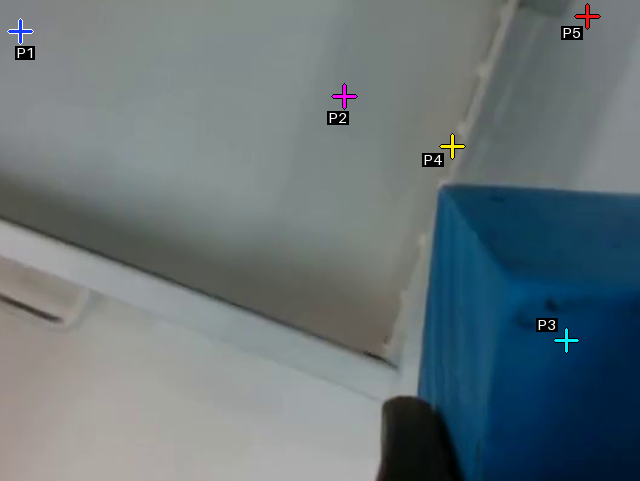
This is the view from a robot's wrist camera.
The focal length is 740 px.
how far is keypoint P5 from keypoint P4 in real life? The distance from keypoint P4 to keypoint P5 is 0.079 metres.
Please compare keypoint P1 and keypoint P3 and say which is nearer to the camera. When keypoint P1 and keypoint P3 are compared by distance to the camera, the closer is keypoint P3.
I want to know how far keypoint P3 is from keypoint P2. As the crow flies, keypoint P3 to keypoint P2 is 0.257 metres.
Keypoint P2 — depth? From the viewpoint of this photo, keypoint P2 is 0.325 metres away.
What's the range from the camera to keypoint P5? The distance between the lens and keypoint P5 is 0.320 metres.
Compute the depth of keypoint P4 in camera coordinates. The picture puts keypoint P4 at a depth of 0.318 metres.
